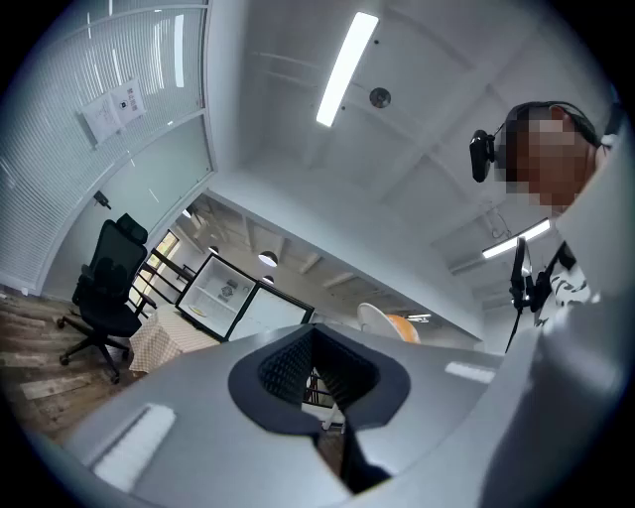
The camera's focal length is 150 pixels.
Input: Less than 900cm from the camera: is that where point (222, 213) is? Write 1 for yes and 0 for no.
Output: 1
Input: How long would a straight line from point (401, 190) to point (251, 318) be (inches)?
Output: 115.4in
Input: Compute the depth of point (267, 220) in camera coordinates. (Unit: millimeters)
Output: 2017mm
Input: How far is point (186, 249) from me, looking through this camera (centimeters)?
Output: 450.8cm
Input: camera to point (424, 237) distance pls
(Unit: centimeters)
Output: 291.7cm
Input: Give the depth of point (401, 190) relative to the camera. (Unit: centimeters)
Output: 239.3cm
